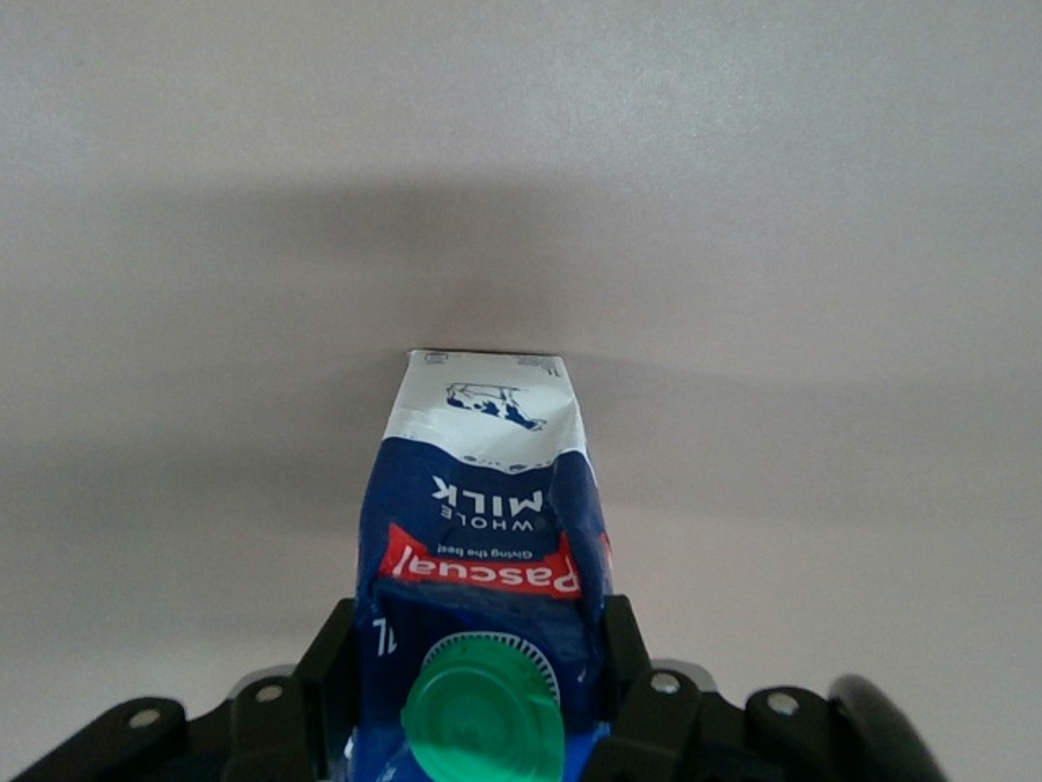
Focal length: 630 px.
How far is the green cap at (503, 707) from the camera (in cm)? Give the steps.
Physical span ~ 3.3 cm
Edges: (402, 707), (559, 707)
Apparent span = 559 - 402 = 157 px
Depth = focal length * physical span / apparent span = 630 * 3.3 / 157 = 13.2 cm
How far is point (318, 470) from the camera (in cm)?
33.3
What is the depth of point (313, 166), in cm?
28.0
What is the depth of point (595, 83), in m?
0.268
